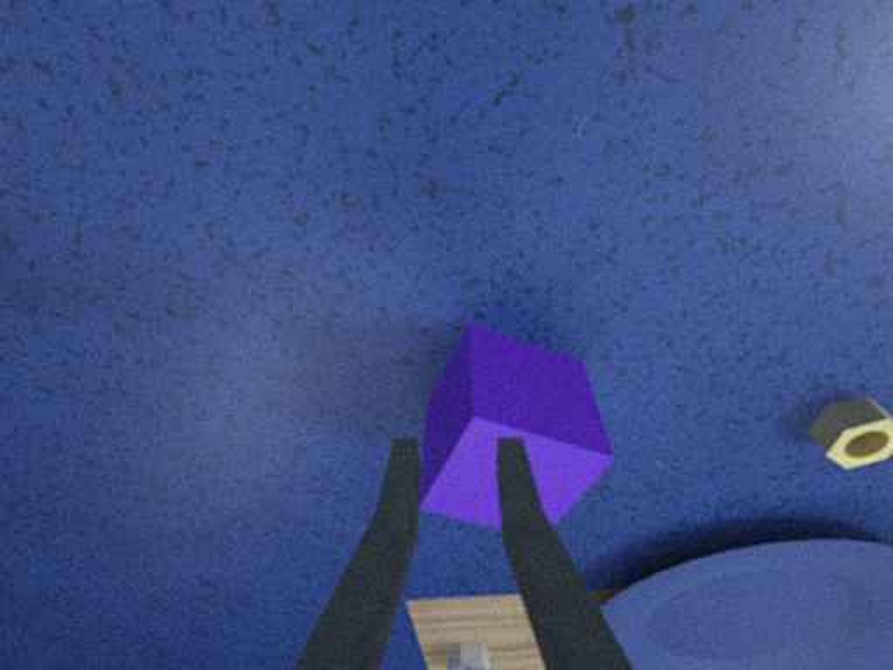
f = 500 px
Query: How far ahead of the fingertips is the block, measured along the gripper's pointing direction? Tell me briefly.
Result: Still 0.032 m.
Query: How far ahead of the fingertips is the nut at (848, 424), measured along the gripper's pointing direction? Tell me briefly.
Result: Still 0.058 m.
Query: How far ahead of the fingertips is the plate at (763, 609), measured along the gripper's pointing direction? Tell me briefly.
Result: Still 0.065 m.
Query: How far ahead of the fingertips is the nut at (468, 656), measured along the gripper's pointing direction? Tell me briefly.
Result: Still 0.061 m.
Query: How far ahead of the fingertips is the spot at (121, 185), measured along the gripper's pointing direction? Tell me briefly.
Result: Still 0.069 m.
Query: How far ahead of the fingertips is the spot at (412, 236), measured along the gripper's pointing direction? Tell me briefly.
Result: Still 0.069 m.
